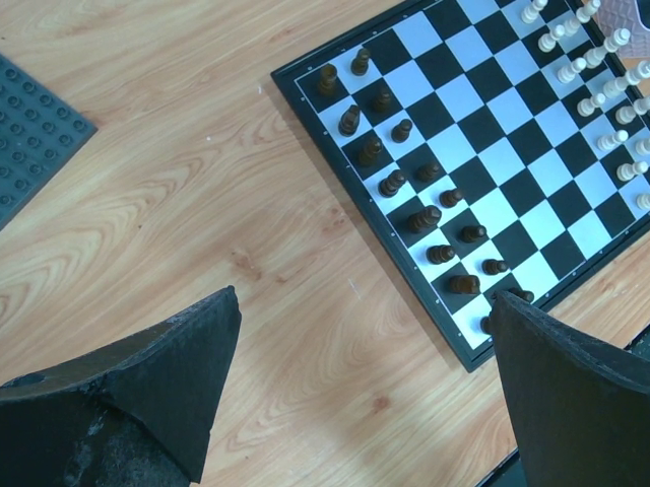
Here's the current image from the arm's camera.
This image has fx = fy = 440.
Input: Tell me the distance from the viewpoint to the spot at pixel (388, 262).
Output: About 15.8 in.
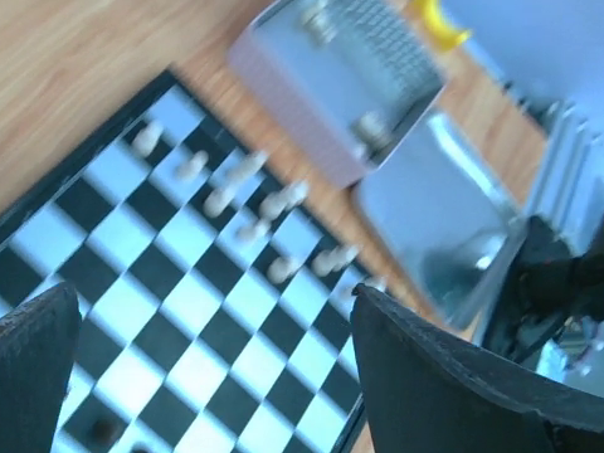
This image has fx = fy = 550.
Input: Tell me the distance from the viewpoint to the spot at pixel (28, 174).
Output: About 14.6 in.
